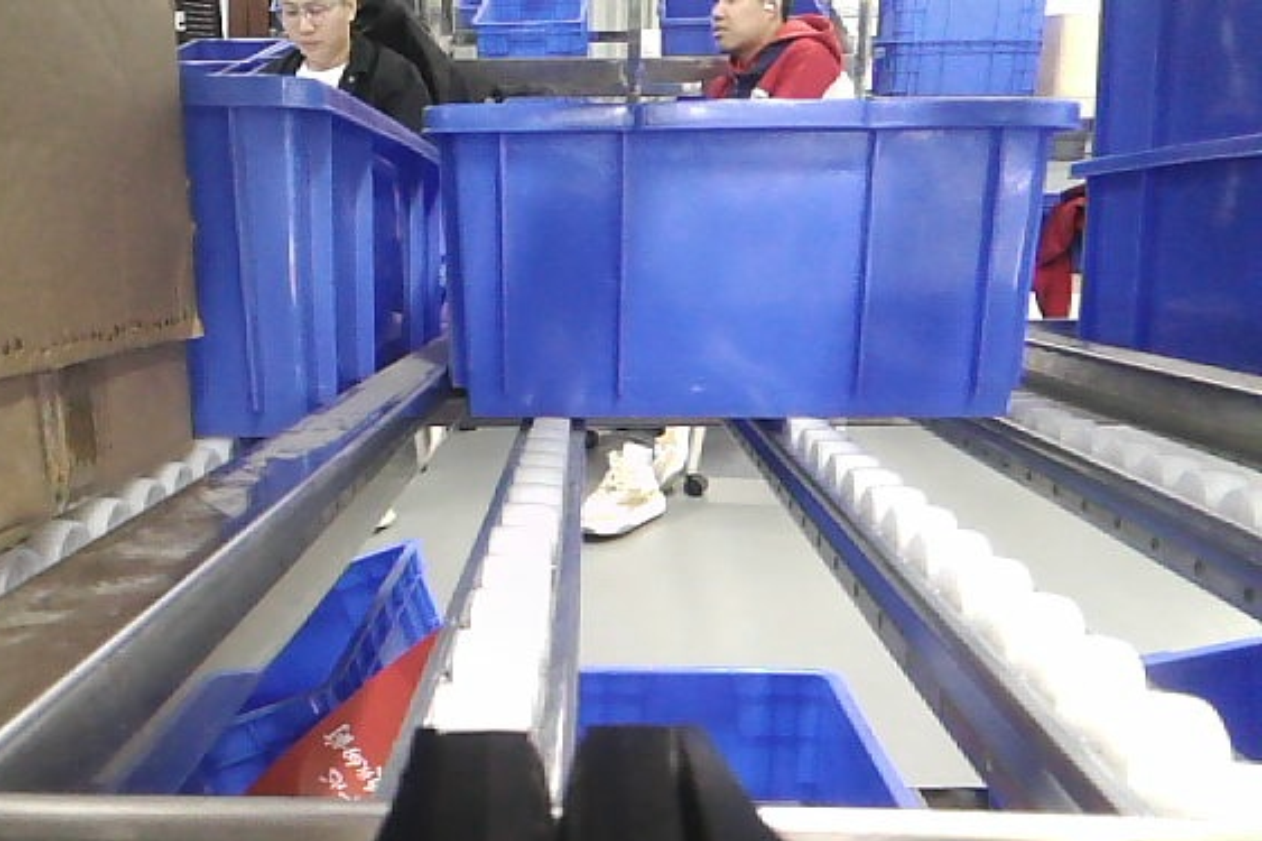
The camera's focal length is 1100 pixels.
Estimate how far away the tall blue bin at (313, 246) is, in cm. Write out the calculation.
Physical size ≈ 16.0 cm
Endpoints: (308, 82), (319, 405)
Size in pixels = √((319 − 308)² + (405 − 82)²) = 323 px
Distance = focal length × physical size ÷ size in pixels = 1100 × 16.0 ÷ 323 = 54.5 cm
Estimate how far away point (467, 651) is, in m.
0.287
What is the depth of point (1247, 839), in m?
0.155
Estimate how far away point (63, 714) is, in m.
0.234
